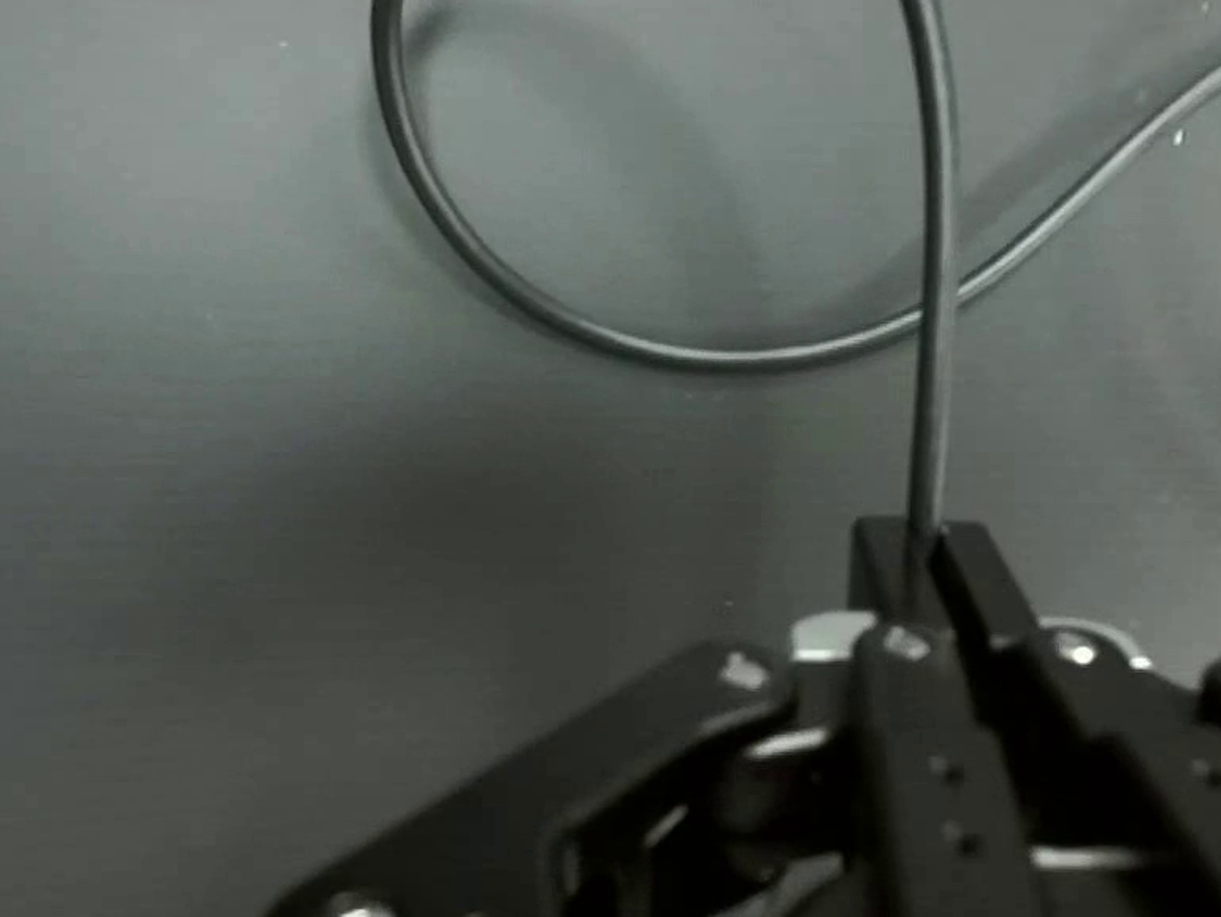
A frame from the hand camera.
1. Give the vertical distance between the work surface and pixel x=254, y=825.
about 0.0 cm
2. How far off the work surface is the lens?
about 23.8 cm
